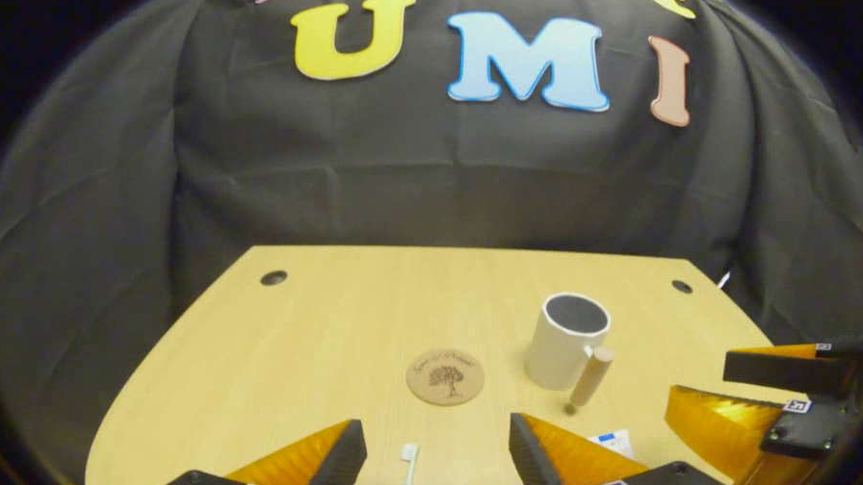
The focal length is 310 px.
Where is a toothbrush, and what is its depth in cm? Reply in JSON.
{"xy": [409, 446], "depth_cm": 29.7}
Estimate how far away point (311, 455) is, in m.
0.099
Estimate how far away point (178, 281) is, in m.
0.847
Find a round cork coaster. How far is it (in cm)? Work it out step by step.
Position in the image: (443, 372)
Opposite edges: (406, 376), (483, 376)
Size in the image = 483 − 406 = 77 px
Physical size ≈ 10.4 cm
Distance = focal length × physical size ÷ size in the image = 310 × 10.4 ÷ 77 = 41.9 cm
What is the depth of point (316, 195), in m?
0.771
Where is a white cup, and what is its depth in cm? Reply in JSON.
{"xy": [563, 355], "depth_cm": 34.0}
